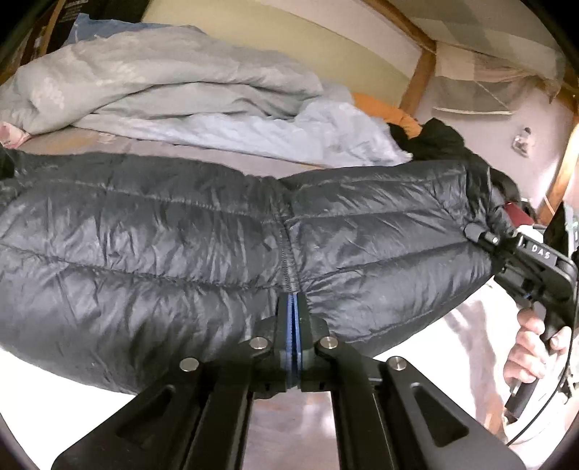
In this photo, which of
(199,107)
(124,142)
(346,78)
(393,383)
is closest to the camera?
(393,383)

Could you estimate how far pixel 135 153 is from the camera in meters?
0.297

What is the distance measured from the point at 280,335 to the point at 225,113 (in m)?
0.534

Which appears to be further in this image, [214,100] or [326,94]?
[326,94]

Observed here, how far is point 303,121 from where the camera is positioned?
1.584 feet

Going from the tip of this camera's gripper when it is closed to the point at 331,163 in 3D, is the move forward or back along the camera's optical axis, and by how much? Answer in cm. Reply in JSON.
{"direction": "forward", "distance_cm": 38.8}

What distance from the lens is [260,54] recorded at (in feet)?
1.794

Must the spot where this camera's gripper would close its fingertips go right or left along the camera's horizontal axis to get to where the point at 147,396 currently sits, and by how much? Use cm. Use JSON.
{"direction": "left", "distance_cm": 4.2}

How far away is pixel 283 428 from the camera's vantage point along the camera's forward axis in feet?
0.332

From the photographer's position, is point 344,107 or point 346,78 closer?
point 344,107

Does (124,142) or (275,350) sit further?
(124,142)

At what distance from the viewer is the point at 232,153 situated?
1.354ft

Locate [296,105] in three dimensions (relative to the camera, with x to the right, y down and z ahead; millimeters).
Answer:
(26, -431, 614)

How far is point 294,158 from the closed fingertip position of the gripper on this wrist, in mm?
395

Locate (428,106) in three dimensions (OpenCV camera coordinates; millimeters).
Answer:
(841, -811, 955)

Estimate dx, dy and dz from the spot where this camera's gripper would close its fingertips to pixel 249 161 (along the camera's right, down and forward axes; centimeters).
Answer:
(-7.4, -18.8, 27.2)

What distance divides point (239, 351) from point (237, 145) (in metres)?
0.423

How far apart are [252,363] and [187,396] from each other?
2.6 centimetres

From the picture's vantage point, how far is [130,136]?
0.339 metres

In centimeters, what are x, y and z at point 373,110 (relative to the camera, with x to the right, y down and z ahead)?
(39.6, -60.6, 84.3)

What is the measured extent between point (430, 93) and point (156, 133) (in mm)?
1420

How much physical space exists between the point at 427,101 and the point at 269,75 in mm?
1069

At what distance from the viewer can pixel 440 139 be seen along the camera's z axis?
59.8 centimetres

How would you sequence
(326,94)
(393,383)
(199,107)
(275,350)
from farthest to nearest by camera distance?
(326,94)
(199,107)
(275,350)
(393,383)

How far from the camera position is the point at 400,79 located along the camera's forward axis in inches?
36.95

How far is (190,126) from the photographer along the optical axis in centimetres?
39.4

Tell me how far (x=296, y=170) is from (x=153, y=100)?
14.93 inches
